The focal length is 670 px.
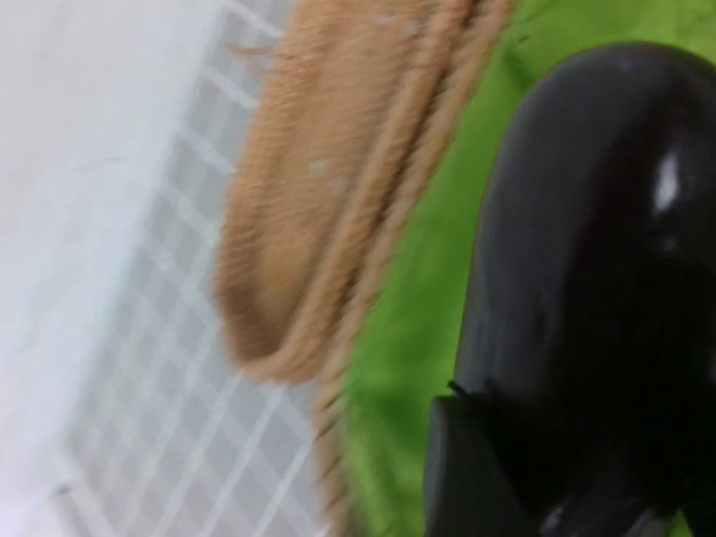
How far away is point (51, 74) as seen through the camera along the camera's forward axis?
1.512ft

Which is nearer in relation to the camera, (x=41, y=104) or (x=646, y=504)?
(x=646, y=504)

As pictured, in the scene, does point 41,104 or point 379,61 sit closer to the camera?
point 379,61

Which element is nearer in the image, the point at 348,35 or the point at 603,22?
the point at 603,22

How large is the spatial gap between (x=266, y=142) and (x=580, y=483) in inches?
14.35

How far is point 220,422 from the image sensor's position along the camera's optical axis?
506mm

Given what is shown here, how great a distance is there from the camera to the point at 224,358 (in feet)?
1.655

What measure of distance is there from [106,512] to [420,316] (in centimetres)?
49.3

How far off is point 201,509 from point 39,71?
34.5cm

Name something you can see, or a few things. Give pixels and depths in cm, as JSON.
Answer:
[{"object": "dark vegetable", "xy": [620, 223], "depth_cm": 9.5}]

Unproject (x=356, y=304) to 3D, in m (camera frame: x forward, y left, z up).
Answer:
(0.254, 0.001, -0.014)

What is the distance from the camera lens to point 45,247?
546 mm

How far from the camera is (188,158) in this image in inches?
21.22

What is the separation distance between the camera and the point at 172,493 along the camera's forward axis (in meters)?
0.549

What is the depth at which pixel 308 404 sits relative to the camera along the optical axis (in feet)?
1.445

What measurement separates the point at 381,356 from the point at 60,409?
20.70 inches

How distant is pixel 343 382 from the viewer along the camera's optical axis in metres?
0.254

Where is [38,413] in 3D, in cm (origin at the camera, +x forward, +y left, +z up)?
(65.4, 31.8, -14.5)
